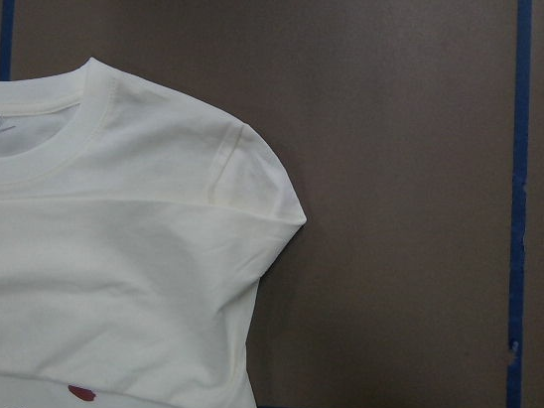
Operator: Taking depth into account, what's the distance between the spot at (273, 76) and the spot at (386, 115), in inches?
Robot: 3.6 inches
Operator: From where this photo was taken, how far away is the spot at (134, 11), in inches?
Robot: 14.1 inches
Operator: is the spot at (386, 115) closer than 17 inches to the camera
Write 1 for yes and 0 for no.
Robot: 1
Operator: How far off is the spot at (215, 267) from whoever took this picture, in inches?
Robot: 13.6 inches
Operator: What is the depth value of the spot at (541, 83), in inches?
Robot: 12.8 inches
Operator: Say the depth of the spot at (498, 400). Give it in inches.
Robot: 13.0 inches
